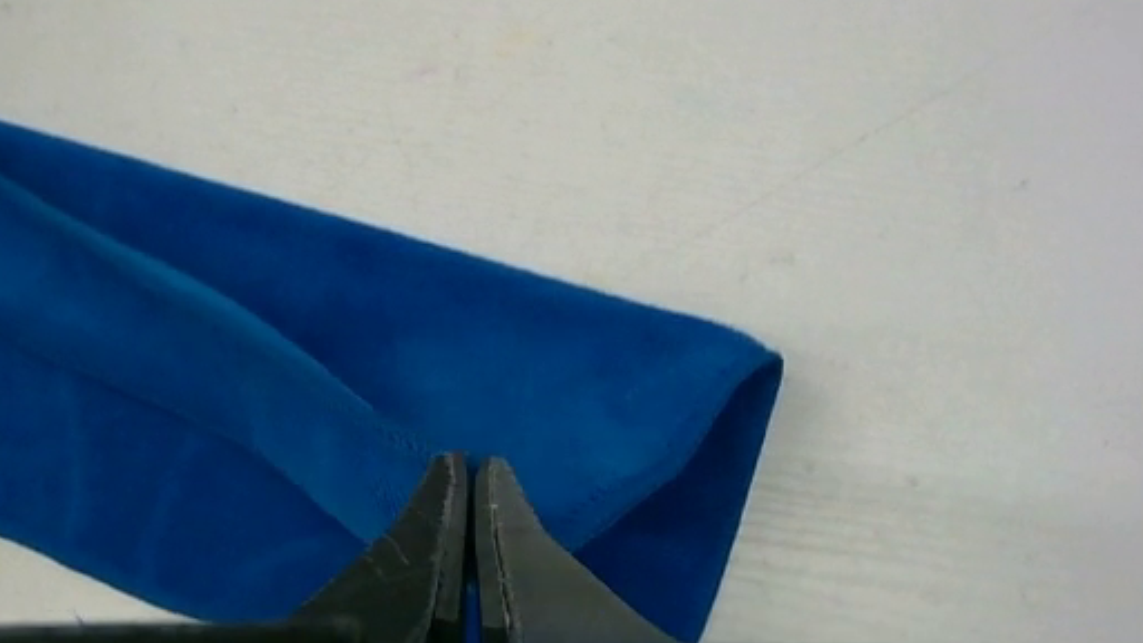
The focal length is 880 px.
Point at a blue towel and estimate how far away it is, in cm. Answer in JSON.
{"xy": [181, 382], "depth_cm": 28.8}
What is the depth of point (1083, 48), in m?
0.27
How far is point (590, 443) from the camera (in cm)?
25.7
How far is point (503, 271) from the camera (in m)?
0.28
